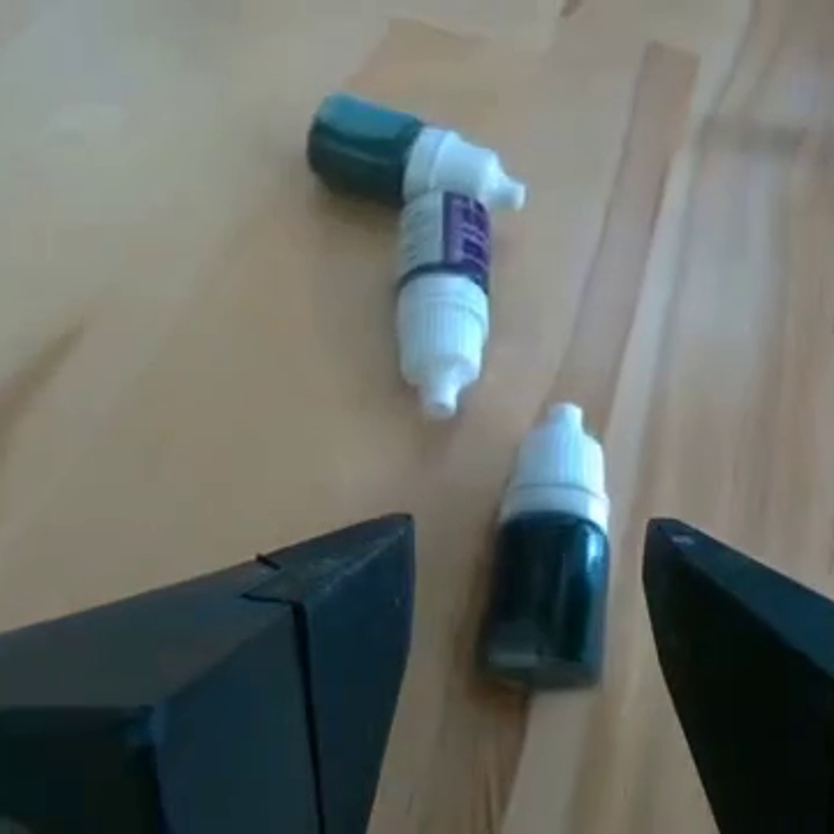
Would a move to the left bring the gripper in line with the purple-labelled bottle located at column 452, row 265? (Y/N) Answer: Y
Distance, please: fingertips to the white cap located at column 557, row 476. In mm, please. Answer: 15 mm
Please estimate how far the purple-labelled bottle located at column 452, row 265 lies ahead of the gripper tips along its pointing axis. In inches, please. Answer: 1.8 in
